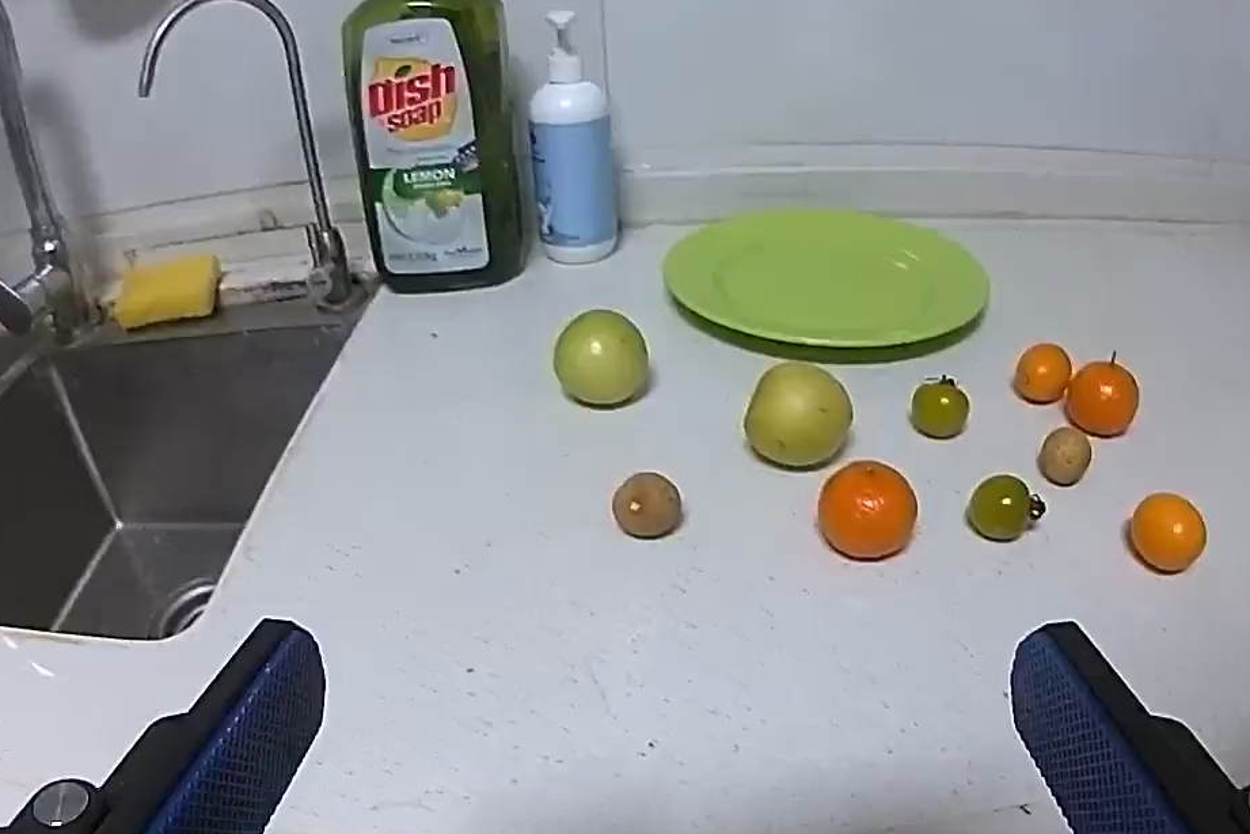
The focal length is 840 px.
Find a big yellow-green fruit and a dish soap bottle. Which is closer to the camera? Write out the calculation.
Big yellow-green fruit: at (801, 408), depth ≈ 37.6 cm
Dish soap bottle: at (424, 41), depth ≈ 49.4 cm
Comparison: 37.6 < 49.4
Closer: big yellow-green fruit
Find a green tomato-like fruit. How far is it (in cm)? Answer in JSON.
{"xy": [1005, 507], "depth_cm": 33.6}
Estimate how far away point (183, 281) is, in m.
0.614
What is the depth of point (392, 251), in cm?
57.1
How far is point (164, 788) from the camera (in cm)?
6.8
